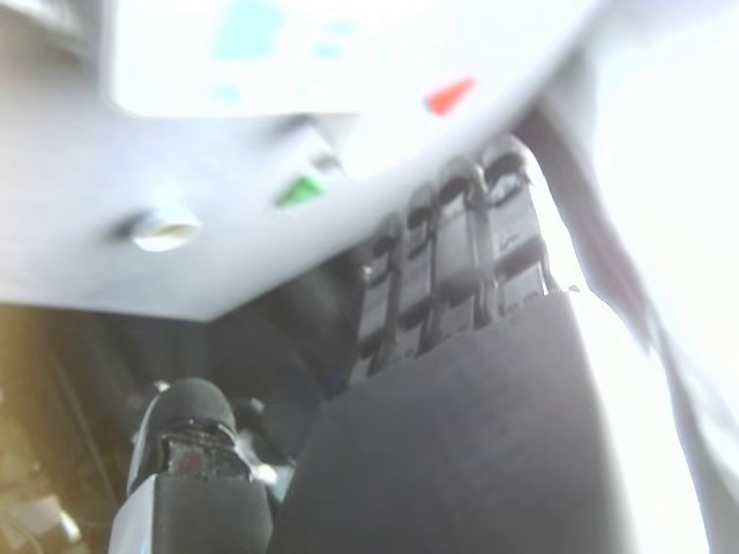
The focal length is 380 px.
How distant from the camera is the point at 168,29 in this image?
135mm

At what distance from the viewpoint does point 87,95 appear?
17.9cm

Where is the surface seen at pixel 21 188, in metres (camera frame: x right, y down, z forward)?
(-0.208, -0.059, 0.206)

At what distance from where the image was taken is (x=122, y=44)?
0.428ft

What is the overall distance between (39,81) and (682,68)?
22.50 inches

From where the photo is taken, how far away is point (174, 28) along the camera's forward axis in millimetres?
136

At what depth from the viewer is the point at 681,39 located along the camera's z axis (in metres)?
0.407

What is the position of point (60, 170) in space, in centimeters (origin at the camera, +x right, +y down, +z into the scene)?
(-18.9, -7.1, 21.1)

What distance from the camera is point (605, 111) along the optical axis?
51.7 centimetres

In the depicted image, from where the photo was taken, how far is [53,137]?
0.620 feet

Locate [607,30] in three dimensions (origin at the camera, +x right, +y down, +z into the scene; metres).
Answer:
(0.257, -0.320, 0.452)

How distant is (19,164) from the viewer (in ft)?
0.626

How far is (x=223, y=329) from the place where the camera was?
0.729 m

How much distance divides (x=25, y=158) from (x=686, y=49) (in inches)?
23.26
